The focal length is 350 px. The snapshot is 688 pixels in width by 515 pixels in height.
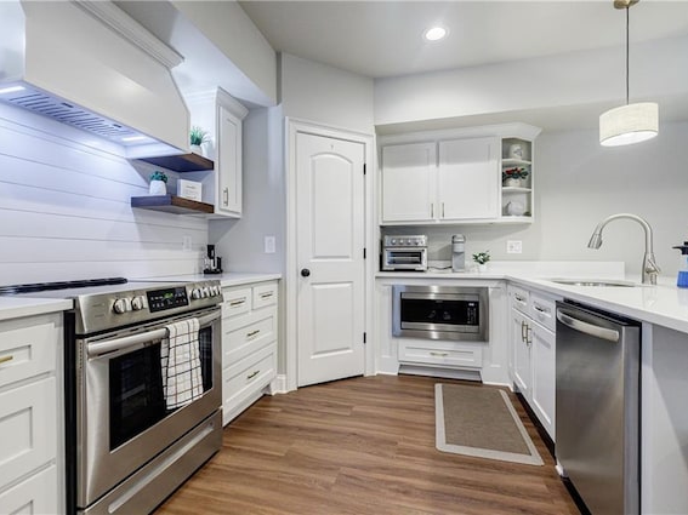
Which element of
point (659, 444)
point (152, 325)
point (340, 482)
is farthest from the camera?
point (340, 482)

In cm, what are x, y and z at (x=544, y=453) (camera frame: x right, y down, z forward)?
(106, 105, 195)

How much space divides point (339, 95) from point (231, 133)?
100cm

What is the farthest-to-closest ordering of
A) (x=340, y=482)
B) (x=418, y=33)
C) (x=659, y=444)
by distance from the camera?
1. (x=418, y=33)
2. (x=340, y=482)
3. (x=659, y=444)

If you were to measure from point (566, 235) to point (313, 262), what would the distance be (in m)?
2.44

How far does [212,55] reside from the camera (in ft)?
6.66

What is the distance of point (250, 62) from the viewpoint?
2.34 metres

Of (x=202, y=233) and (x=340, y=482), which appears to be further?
(x=202, y=233)

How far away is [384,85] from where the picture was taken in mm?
3195

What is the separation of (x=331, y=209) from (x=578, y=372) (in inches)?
79.4

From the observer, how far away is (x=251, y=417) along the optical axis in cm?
232

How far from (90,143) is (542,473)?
2846 mm

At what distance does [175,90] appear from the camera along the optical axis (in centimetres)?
199

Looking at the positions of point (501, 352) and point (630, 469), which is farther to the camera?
point (501, 352)

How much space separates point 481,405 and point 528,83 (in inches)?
99.1

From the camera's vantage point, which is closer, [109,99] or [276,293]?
[109,99]

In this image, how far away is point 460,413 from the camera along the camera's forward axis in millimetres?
2391

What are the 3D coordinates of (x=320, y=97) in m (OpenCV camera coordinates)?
(-0.20, -1.32, 2.93)

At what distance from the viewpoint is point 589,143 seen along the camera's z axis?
11.2 feet

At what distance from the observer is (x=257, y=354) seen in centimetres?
245

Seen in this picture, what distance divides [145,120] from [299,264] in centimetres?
146

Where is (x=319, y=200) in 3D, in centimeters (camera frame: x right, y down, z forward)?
(-21, -47, 293)

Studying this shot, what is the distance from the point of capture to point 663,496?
1106mm
